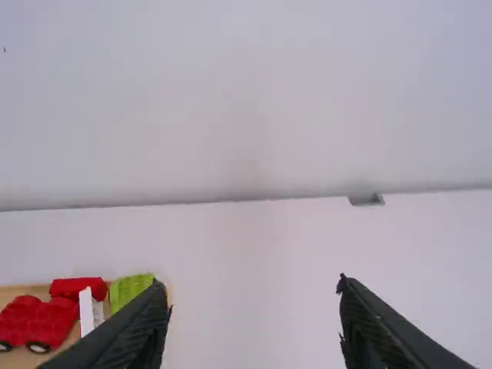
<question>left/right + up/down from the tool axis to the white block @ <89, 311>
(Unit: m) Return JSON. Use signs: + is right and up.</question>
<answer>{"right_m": -0.198, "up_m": -0.221}</answer>
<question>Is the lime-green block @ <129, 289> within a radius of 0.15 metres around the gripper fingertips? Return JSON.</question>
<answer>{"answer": false}</answer>
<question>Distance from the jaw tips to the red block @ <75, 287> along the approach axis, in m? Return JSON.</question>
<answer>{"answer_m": 0.227}</answer>
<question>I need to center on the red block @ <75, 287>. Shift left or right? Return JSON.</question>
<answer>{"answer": "left"}</answer>
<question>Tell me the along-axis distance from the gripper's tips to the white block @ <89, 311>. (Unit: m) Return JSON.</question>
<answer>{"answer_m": 0.187}</answer>
